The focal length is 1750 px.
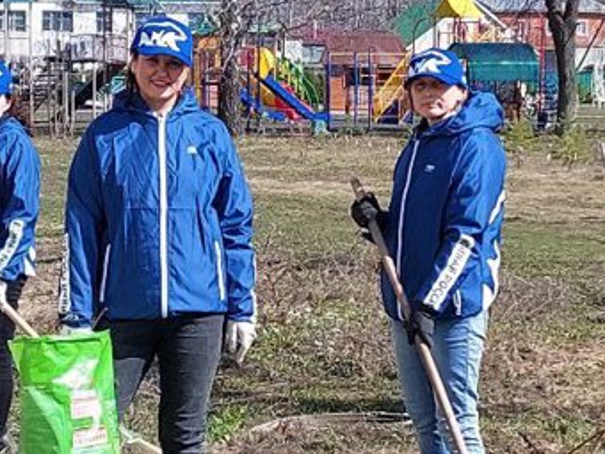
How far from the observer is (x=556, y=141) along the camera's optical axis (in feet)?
97.7

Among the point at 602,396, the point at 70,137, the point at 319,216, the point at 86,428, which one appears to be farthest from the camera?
the point at 70,137

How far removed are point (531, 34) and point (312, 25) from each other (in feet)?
48.8

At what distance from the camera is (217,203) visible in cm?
547

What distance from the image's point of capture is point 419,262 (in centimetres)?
556

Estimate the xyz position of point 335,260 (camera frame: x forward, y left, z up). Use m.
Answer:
(13.91, -0.26, -0.27)

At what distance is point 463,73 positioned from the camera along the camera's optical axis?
5.58 meters

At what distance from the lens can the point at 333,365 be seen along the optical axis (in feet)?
30.9

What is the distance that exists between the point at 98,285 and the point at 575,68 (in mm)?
33071

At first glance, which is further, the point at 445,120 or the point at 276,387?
the point at 276,387

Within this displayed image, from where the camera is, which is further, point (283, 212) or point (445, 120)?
point (283, 212)

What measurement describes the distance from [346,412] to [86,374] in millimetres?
3313

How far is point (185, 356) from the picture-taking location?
540 centimetres

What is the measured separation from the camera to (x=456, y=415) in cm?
558

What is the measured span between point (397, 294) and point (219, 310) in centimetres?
55

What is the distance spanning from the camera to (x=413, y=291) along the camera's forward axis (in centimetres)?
557

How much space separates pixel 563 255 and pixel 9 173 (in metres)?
8.96

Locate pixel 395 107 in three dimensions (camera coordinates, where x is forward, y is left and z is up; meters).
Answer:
(44.16, -2.33, 2.98)

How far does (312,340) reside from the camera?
1013 centimetres

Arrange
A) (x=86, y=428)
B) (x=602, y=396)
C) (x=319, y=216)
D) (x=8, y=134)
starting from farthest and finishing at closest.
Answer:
(x=319, y=216) > (x=602, y=396) > (x=8, y=134) > (x=86, y=428)

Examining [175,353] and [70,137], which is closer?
[175,353]

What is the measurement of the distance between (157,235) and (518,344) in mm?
5191

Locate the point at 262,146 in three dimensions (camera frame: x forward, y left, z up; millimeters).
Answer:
(34064, 780, 1550)
